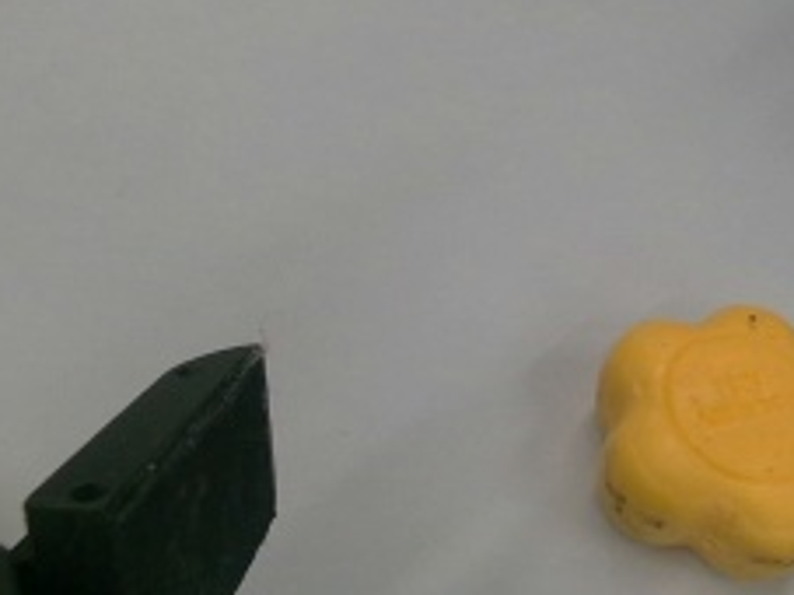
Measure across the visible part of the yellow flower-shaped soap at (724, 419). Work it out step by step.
Real span ~ 6.0 cm
Opposite edges: (724, 313), (724, 572)
Span in the image = 572 - 313 = 259 px
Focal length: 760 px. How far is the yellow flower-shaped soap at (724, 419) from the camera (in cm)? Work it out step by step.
Distance = focal length * real span / span in the image = 760 * 6.0 / 259 = 17.6 cm
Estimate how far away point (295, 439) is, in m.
0.197
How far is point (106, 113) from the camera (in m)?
0.257
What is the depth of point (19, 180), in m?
0.239
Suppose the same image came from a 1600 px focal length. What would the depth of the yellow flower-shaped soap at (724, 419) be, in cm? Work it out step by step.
Distance = focal length * real span / span in the image = 1600 * 6.0 / 259 = 37.1 cm
